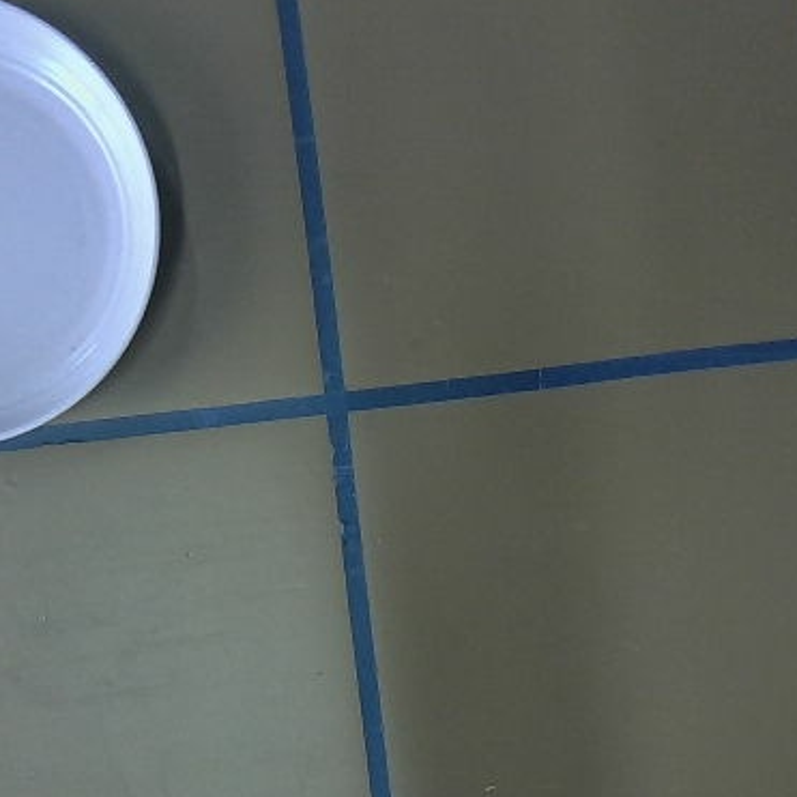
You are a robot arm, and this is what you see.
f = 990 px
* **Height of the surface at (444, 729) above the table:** 0 mm.
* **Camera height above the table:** 475 mm.
